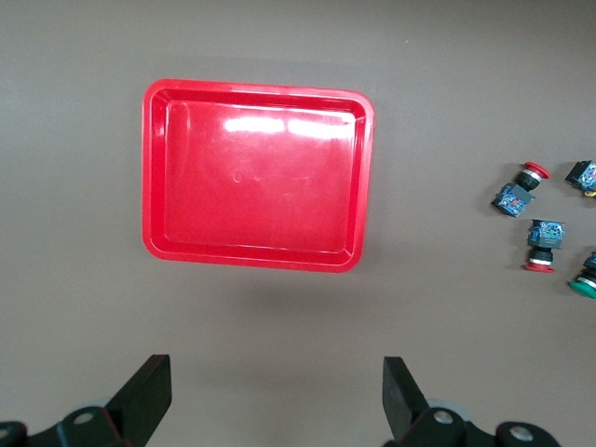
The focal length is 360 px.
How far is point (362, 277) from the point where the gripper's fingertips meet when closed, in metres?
0.42

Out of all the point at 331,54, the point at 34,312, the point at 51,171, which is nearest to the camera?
the point at 331,54

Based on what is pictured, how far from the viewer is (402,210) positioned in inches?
21.85

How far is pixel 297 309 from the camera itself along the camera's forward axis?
583 mm

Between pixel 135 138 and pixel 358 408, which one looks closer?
pixel 135 138

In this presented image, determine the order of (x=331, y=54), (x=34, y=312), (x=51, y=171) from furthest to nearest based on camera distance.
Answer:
(x=34, y=312) → (x=51, y=171) → (x=331, y=54)

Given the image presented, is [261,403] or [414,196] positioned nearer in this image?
[414,196]

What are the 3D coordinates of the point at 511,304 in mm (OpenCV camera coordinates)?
(338, 122, 573)

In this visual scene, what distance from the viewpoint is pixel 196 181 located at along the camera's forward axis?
554mm

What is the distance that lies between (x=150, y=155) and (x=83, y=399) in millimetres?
442

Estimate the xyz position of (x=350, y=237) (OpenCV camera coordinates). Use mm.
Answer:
(75, 14, 548)

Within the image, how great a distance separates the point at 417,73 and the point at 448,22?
0.08 metres

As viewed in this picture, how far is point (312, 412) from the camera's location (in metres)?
0.61

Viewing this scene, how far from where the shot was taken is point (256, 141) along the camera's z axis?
21.38 inches

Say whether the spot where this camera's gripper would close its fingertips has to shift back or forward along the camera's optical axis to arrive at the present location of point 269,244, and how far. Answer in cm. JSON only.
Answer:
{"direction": "forward", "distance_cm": 40.3}

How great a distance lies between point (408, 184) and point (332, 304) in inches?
8.75

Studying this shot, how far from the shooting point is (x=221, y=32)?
0.52 m

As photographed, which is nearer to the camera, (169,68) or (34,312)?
(169,68)

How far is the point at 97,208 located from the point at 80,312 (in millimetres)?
179

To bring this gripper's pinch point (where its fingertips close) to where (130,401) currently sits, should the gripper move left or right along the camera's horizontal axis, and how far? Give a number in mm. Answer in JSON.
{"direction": "left", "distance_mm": 44}

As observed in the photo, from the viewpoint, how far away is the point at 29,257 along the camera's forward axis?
582 millimetres

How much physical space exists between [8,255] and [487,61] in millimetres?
802

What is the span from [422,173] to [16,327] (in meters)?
0.71

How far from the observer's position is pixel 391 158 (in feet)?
1.78

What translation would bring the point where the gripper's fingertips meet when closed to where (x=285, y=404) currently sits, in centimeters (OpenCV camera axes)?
(-1.6, 23.8, 44.5)

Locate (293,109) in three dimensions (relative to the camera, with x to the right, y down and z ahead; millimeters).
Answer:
(-10, -175, 535)

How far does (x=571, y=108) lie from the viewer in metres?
0.53
